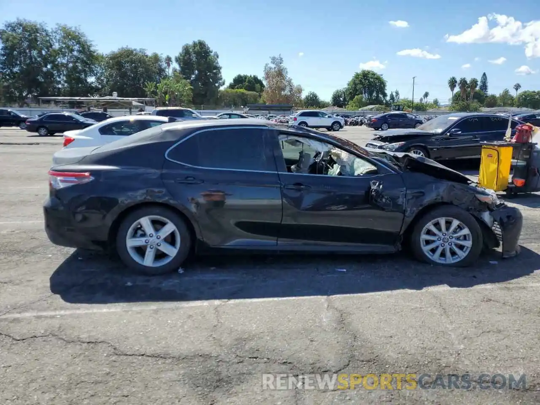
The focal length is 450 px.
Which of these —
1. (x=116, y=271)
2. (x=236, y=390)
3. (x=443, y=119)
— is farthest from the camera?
(x=443, y=119)

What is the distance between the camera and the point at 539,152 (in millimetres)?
8453

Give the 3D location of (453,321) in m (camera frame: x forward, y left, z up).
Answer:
(3.74, -1.53, -0.99)

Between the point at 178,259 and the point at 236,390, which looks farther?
the point at 178,259

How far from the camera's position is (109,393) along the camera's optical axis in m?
2.78

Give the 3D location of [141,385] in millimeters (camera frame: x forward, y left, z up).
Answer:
(2854, 815, -1166)

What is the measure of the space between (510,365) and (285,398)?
1619 mm

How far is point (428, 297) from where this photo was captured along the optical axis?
420cm

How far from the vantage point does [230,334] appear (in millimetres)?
3486

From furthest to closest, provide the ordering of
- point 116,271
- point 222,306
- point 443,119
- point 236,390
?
point 443,119, point 116,271, point 222,306, point 236,390

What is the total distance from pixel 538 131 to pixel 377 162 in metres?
6.00

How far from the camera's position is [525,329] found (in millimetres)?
3627

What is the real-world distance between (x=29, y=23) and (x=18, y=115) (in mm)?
39023

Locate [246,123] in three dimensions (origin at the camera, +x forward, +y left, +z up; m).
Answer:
(4.93, 0.26, 0.87)

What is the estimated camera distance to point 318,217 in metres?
4.71

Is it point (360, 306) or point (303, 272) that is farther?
point (303, 272)

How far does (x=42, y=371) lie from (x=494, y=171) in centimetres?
832

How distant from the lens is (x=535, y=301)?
4.16 m

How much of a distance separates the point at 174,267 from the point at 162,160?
110cm

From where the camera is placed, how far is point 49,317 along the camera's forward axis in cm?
372

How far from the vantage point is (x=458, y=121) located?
40.3 feet

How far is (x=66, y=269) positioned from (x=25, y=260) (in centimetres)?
63

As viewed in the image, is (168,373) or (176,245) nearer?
(168,373)
